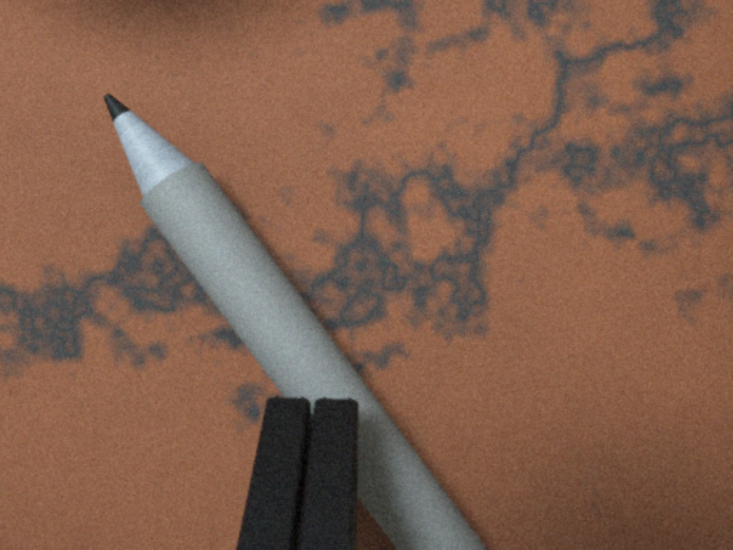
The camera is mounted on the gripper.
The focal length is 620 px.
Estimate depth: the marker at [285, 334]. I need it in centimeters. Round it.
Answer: Estimated at 12 cm.
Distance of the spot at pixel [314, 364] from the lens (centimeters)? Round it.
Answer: About 12 cm from the camera.
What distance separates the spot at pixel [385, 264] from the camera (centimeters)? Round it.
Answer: About 14 cm.
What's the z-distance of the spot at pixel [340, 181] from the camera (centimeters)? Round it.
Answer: Looks like 14 cm.
